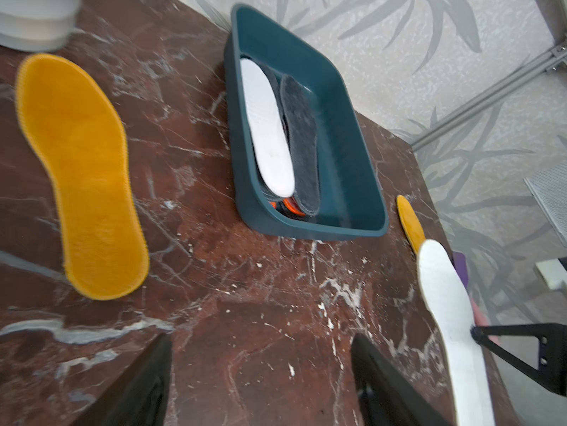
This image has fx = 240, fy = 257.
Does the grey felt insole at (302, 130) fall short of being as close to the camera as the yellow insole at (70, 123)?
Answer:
Yes
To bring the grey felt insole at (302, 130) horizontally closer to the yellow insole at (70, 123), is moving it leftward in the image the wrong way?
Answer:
No
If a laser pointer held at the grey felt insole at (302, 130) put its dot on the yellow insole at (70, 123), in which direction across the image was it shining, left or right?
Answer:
Left
